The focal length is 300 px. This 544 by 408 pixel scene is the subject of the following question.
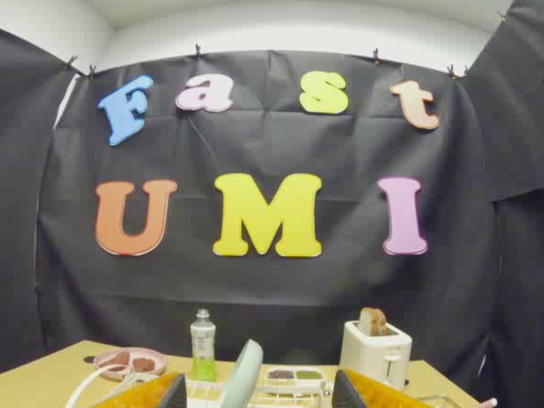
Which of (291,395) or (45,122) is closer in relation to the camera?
(291,395)

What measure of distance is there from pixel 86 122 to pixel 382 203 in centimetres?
124.4

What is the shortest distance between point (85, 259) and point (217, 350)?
595mm

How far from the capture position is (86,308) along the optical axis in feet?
2.72

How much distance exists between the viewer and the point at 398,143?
3.451 feet

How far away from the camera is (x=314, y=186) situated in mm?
1009

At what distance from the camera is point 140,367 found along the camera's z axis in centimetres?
60.2

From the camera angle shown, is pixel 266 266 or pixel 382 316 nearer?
pixel 382 316

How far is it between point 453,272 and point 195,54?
4.869ft

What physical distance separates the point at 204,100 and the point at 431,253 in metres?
1.06

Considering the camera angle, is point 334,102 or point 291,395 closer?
point 291,395

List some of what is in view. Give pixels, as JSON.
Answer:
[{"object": "plate", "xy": [236, 390]}]

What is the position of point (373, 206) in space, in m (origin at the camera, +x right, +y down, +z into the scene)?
(0.346, 0.000, 0.982)

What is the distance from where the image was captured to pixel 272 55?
117.6 cm

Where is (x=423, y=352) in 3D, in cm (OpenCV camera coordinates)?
(55.3, 56.9, 82.3)

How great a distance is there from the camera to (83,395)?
40.0 centimetres

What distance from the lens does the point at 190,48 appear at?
122.4 centimetres

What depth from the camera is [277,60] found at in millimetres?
1167
